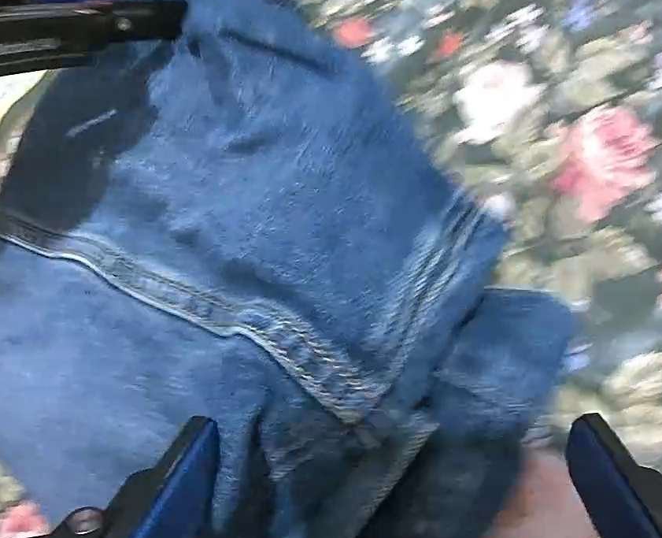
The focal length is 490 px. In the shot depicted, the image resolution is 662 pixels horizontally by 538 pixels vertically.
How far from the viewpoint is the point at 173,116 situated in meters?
0.181

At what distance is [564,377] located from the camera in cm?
16.7

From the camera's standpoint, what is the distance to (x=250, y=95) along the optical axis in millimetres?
172

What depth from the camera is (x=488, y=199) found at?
0.735ft

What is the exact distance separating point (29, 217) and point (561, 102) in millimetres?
260

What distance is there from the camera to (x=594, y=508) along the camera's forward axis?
8.4 cm

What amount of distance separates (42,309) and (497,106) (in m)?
0.234

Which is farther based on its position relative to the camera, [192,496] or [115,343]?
[115,343]

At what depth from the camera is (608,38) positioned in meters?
0.200

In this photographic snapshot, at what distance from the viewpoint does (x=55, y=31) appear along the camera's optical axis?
0.134 meters

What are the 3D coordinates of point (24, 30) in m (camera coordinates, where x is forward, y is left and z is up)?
(0.125, 0.107, 0.080)

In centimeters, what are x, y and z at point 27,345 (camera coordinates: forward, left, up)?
(16.5, 12.3, -2.9)

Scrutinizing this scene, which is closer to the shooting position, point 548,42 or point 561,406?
point 561,406

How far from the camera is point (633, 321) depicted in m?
0.167

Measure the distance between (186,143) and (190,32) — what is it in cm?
5.6

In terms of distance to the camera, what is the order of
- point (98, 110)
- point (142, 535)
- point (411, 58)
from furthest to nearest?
point (411, 58) > point (98, 110) > point (142, 535)

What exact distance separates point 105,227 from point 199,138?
0.050 meters

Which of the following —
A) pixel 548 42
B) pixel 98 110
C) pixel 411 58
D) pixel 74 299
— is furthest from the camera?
pixel 411 58

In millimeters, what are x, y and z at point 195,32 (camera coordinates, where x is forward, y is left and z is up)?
(185, 61, 100)

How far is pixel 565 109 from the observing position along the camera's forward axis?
0.209 meters

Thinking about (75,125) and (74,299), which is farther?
(75,125)

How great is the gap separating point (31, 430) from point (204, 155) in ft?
0.401

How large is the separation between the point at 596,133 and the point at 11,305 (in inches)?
10.84
